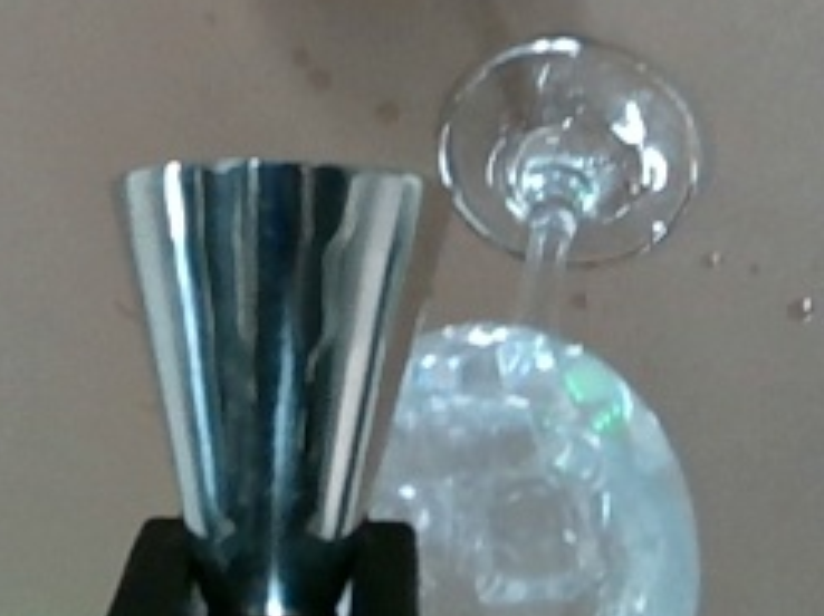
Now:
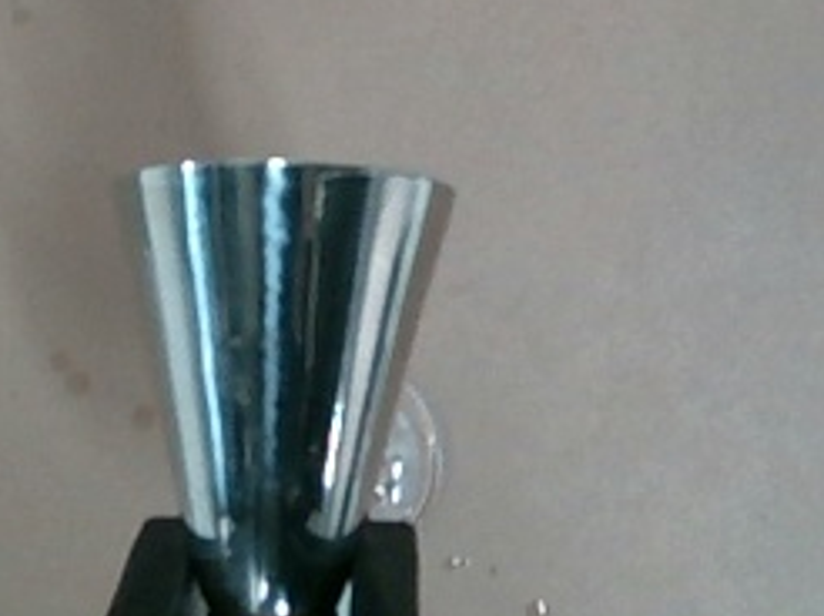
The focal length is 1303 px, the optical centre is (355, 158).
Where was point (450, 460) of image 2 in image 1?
[712, 159]
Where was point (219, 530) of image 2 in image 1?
moved
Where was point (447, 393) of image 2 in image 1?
[710, 93]
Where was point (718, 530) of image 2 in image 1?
out of view
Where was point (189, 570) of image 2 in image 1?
on the gripper
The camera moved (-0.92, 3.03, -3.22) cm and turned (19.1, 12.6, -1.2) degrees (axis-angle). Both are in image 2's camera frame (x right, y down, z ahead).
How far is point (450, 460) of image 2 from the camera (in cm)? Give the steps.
Match in image 1: (712, 159)
Lens distortion: small
Corrected for the turn = (712, 159) rotated by (-19.1, -12.6, 1.2) degrees = (421, 609)
Disparity in y = 609 - 460 = 149 px
Pixels from centre = 609 - 158 = 451 px
Depth = (focal length * move down - pixels from centre * move ahead) / disparity = (1303 * 3.03 - 451 * (-3.22)) / 149 = (3948.09 - (-1452.22)) / 149 = 5400.31 / 149 = 36.2 cm
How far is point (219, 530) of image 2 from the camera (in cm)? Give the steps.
Match in image 1: it moved, so can't triangulate
Depth ≈ 14.0 cm
